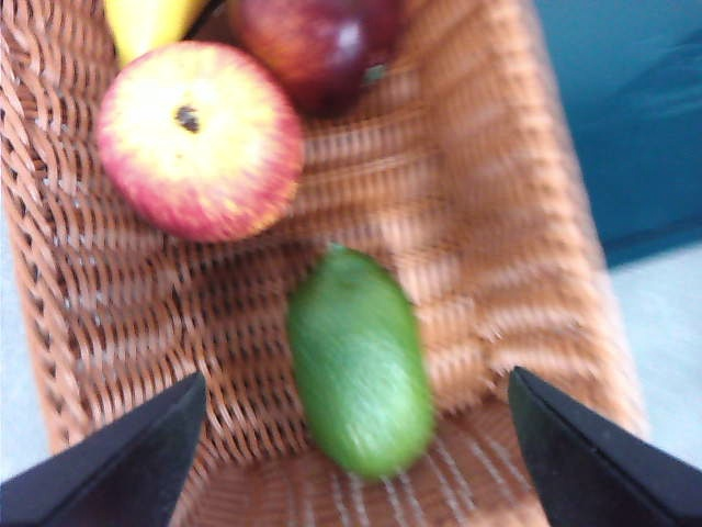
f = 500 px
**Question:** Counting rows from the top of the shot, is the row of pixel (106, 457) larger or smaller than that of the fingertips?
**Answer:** larger

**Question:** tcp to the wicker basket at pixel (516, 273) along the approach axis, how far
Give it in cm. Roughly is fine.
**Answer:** 8

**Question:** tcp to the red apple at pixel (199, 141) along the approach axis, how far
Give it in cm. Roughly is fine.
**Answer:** 6

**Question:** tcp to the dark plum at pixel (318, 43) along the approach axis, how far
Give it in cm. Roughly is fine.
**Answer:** 9

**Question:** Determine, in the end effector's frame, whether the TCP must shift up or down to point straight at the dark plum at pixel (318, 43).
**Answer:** up

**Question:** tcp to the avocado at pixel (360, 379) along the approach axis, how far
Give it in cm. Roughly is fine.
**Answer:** 4

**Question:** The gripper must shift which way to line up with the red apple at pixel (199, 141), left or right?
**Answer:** left

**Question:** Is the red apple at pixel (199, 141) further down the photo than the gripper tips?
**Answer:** no

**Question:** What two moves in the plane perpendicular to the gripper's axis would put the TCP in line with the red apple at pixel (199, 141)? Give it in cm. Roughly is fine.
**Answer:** 5 left, 5 up

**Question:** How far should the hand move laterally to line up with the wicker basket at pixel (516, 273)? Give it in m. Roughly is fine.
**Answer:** 0.06 right

